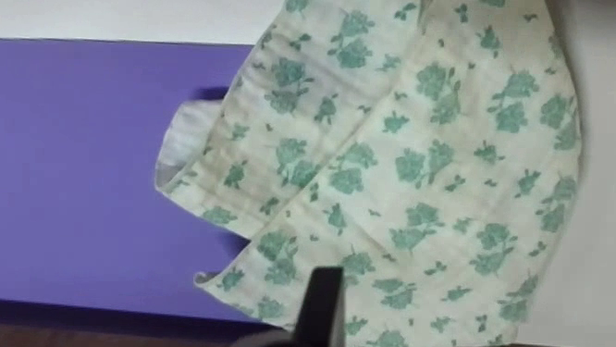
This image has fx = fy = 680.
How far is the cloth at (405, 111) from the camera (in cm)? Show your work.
Physical size ≈ 15.8 cm
Edges: (253, 50), (576, 180)
Size in the image = √((576 - 253)² + (180 - 50)²) = 348 px
Depth = focal length · physical size / size in the image = 680 · 15.8 / 348 = 30.9 cm
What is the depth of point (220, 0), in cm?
30.2
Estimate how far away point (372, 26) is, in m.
0.301
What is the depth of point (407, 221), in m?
0.310
